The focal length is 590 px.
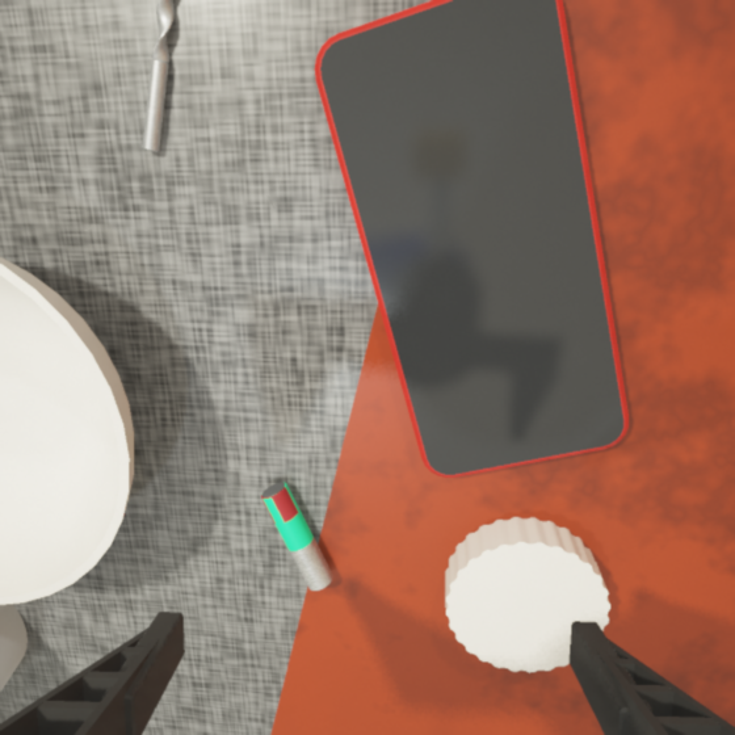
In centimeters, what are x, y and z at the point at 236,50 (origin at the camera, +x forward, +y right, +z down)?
(17.8, -4.0, -9.6)

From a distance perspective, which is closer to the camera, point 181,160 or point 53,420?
point 181,160

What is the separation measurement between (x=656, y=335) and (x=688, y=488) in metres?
0.059

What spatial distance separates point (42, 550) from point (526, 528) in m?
0.179

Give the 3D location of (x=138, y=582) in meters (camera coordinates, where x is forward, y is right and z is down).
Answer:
(0.250, -0.097, 0.091)

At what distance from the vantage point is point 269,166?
188 mm

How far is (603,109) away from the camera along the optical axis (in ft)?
0.563

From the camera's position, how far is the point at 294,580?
24.0 centimetres

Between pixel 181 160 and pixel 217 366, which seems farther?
pixel 217 366

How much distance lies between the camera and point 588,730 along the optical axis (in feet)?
0.815

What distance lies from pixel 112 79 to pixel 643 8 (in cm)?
15.8

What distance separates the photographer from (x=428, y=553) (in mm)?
228

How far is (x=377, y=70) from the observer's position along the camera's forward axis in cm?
16.7

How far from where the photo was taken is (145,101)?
186 millimetres

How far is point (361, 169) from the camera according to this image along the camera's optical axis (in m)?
0.177

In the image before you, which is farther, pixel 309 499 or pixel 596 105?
pixel 309 499

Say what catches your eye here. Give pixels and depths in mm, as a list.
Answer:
- phone (479, 229): 179 mm
- battery (297, 536): 221 mm
- cap (523, 593): 211 mm

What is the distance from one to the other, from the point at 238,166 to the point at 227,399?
82 mm
